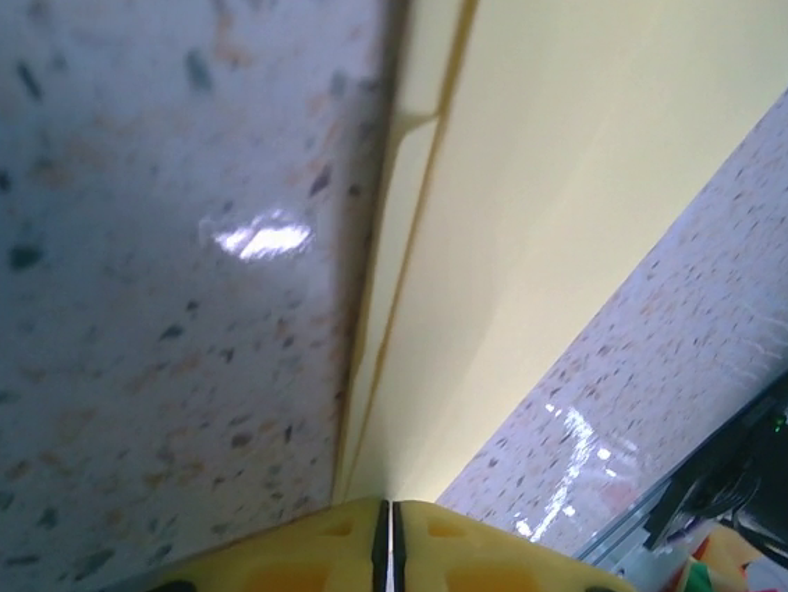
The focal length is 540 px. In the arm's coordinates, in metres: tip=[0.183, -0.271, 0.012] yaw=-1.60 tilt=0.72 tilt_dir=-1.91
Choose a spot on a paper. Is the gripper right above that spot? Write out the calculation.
Paper: at (564, 201)
Going straight down, the gripper lands at: (376, 509)
Offset right in the image ≈ 0.037 m
Offset up in the image ≈ 0.048 m
Image right, in the arm's axes = (cos(yaw), sin(yaw)) = (cos(-1.60), sin(-1.60)) = (-0.029, -1.000)
Image up, in the arm's axes = (-sin(yaw), cos(yaw)) = (1.000, -0.029)
Move = offset right × image right + offset up × image up = 0.037 × (-0.029, -1.000) + 0.048 × (1.000, -0.029) = (0.047, -0.038) m
Target = tip + move = (0.183, -0.271) + (0.047, -0.038) = (0.230, -0.309) m
Distance to move = √(0.047² + (-0.038)²) = 0.060 m
Lined up (within 0.02 m)? 0.060 ≥ 0.02, so no
